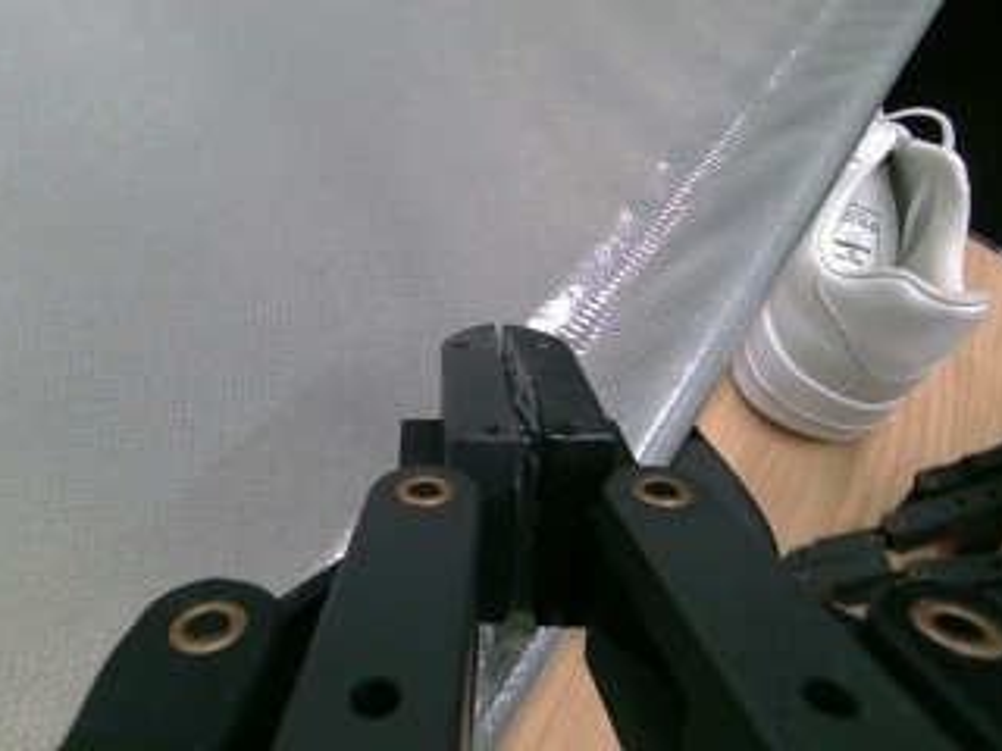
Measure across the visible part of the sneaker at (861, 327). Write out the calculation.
True size ≈ 14.8 cm
Endpoints: (798, 432), (963, 162)
Apparent size = √((963 − 798)² + (432 − 162)²) = 316 px
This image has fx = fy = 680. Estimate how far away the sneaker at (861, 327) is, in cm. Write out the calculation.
Distance = focal length × true size ÷ apparent size = 680 × 14.8 ÷ 316 = 31.8 cm
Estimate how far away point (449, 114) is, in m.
0.153
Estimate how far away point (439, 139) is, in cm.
14.9
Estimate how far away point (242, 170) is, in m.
0.137
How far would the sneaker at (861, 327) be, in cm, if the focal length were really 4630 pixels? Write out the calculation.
Distance = focal length × true size ÷ apparent size = 4630 × 14.8 ÷ 316 = 216.8 cm
